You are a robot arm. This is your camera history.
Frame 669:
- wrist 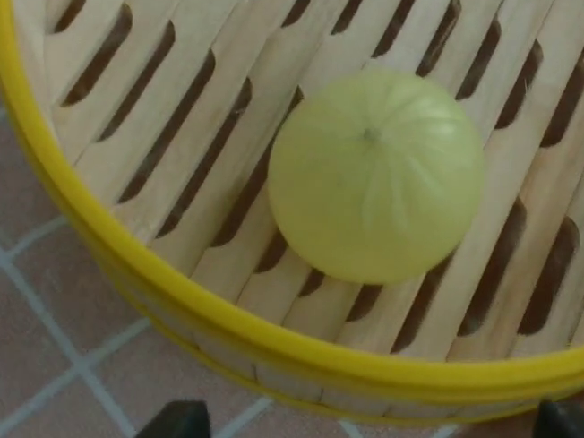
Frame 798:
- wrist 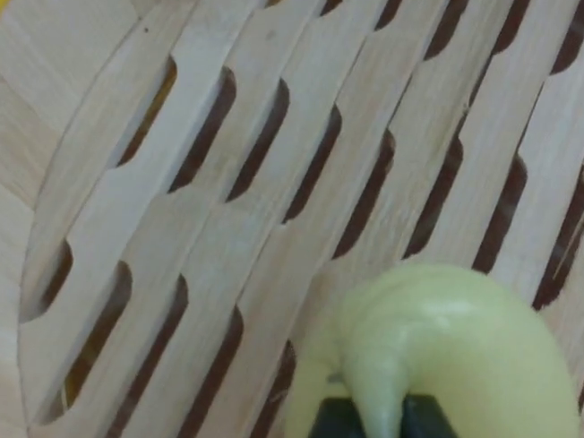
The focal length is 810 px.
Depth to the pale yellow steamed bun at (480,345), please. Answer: 12.4 centimeters
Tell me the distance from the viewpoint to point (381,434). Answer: 10.3 centimeters
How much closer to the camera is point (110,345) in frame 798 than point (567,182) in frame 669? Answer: 5.4 centimeters
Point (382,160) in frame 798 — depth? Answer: 17.9 centimeters
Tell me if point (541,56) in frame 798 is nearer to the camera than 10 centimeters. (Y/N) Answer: N
